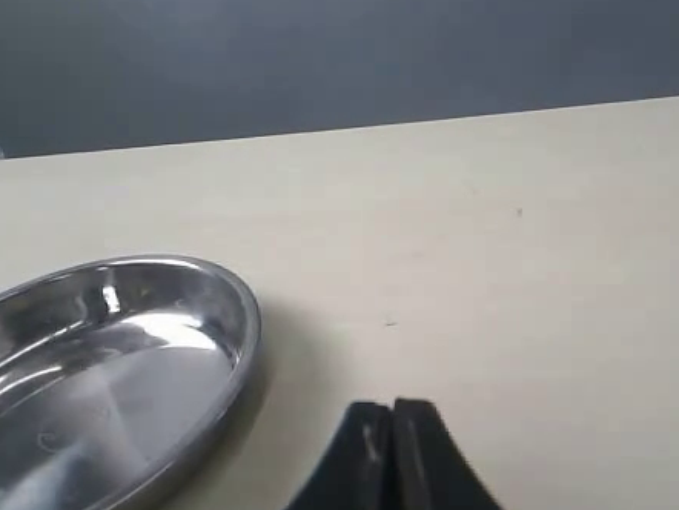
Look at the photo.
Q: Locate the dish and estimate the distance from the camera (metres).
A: (63, 407), 0.408m
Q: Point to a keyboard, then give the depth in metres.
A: I don't see a keyboard.
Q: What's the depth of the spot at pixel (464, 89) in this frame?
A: 0.943m.
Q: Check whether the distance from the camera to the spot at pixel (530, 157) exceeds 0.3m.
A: Yes.
